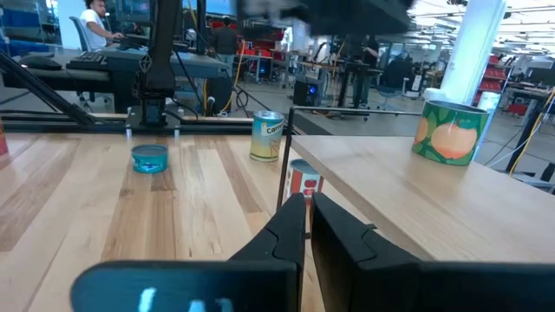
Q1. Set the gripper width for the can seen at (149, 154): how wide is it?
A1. ~0.060m.

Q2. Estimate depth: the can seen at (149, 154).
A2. ~0.515m.

